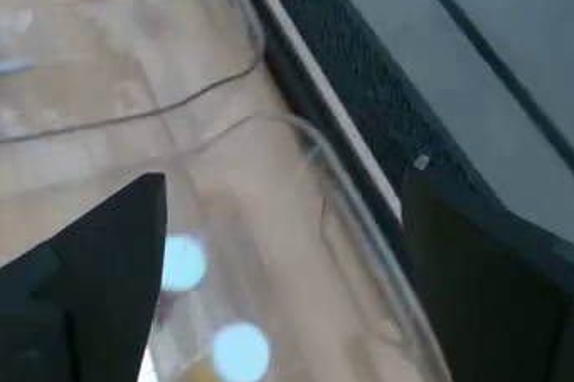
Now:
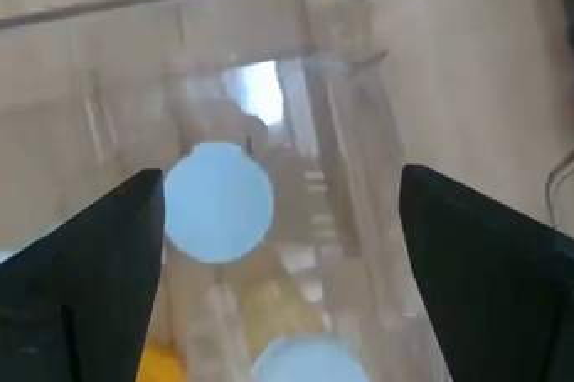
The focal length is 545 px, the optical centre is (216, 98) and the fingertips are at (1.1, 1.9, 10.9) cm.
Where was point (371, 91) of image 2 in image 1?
[244, 237]
